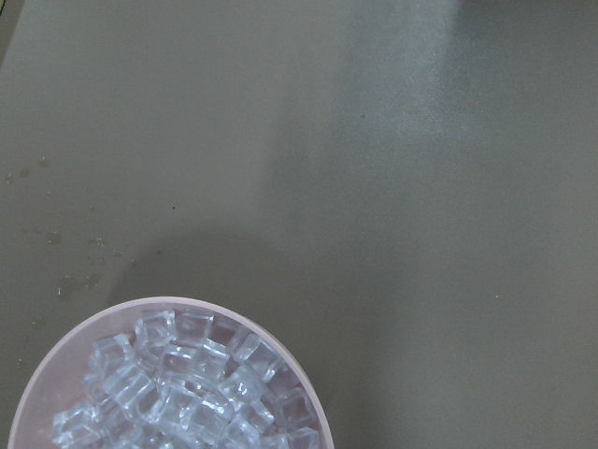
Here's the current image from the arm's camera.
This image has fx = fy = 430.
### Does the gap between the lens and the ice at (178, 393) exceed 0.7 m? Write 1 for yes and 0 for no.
0

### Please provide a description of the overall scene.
A round, pale pink container filled with clear, ice-like cubes rests on a plain grey-brown surface. Small droplets or spots are scattered on the surface to the left, and soft shadows fall across it. The rest of the surface in view is largely bare.

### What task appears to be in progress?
The task is not certain, but it may involve picking up or scooping items from a container.

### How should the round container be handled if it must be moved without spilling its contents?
Keep it upright and move it slowly.

